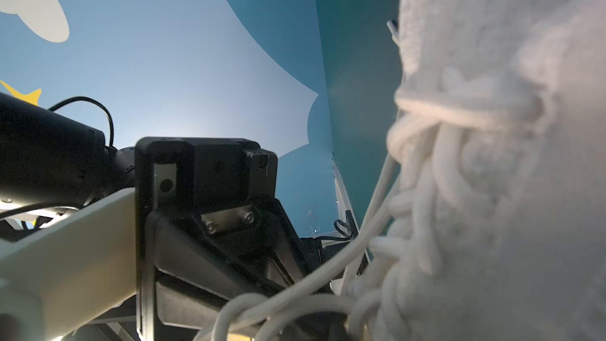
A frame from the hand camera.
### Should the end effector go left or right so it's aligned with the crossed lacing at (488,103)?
For the crossed lacing at (488,103), it's right.

